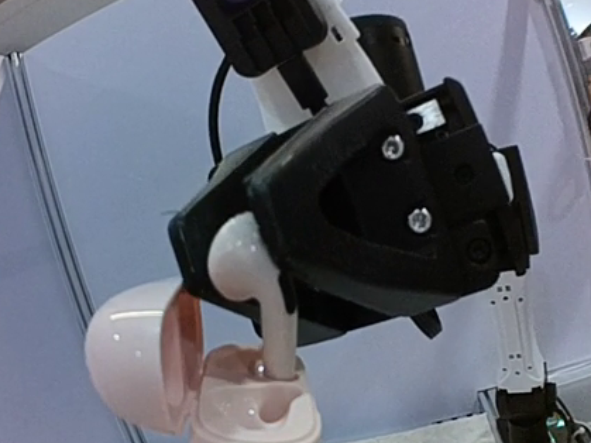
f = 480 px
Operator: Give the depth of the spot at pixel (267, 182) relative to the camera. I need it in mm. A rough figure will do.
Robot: ~77 mm.
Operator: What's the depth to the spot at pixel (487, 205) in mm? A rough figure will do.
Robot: ~143 mm.
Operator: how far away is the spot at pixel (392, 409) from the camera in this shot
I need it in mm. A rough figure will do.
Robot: ~873 mm.
